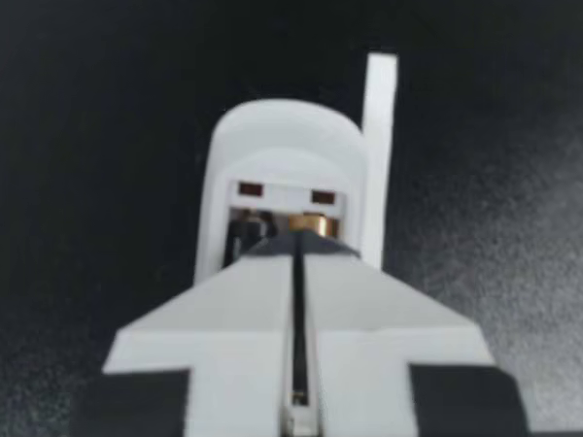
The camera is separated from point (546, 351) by 18 cm.
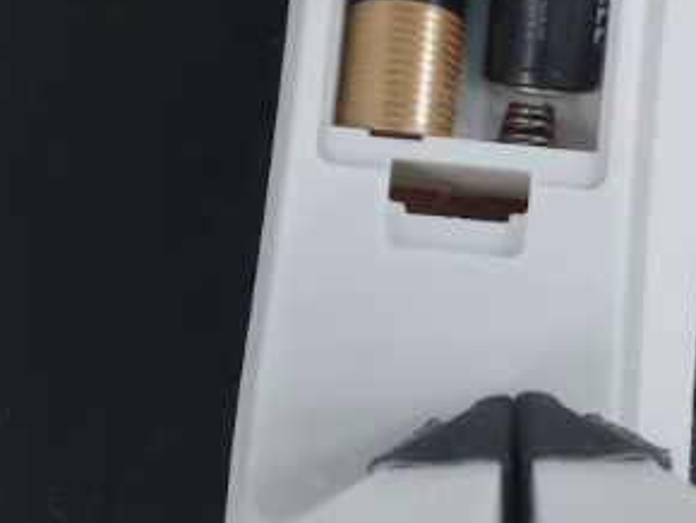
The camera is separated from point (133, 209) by 20 cm.
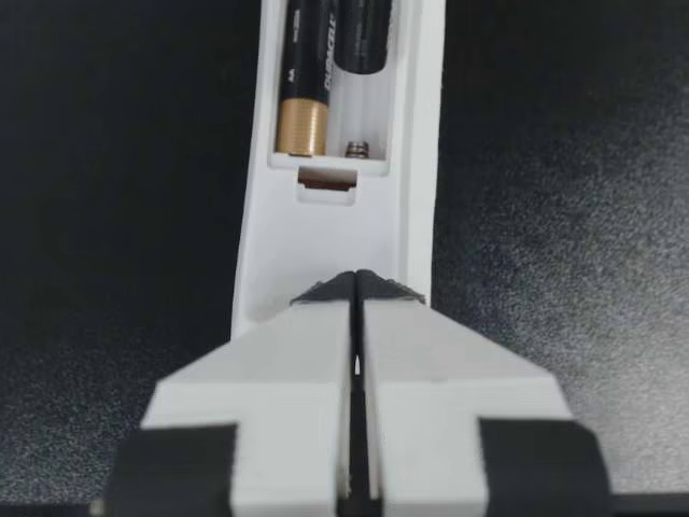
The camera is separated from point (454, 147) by 20 cm.
